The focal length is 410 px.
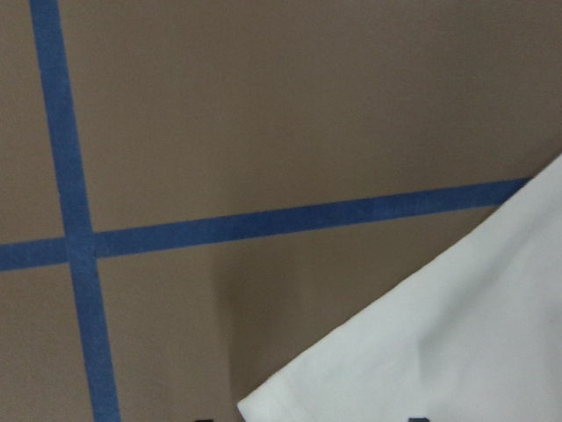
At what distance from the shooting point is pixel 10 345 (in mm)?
152

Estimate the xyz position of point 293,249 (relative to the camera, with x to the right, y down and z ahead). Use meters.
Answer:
(0.005, 0.014, 0.163)

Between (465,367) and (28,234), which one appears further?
(465,367)

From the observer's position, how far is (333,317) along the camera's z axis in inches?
6.56

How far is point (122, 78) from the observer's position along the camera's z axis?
0.502ft

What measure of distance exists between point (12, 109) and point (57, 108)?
1.6 centimetres

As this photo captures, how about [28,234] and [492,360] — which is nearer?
[28,234]

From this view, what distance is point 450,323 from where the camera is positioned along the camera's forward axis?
0.170 m

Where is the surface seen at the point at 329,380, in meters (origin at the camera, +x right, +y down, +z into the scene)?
(0.020, 0.068, 0.165)

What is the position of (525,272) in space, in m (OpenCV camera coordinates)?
(0.104, 0.025, 0.173)

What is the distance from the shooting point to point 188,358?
16.0 centimetres

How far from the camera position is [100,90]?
0.500 feet

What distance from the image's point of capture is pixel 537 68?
0.566ft

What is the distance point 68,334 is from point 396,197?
0.139m

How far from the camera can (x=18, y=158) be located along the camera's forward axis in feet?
0.491

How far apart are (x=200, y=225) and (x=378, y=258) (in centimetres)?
7.3

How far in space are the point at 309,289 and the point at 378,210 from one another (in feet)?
0.140

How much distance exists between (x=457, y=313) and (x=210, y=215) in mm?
110

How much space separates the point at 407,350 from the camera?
0.553 ft
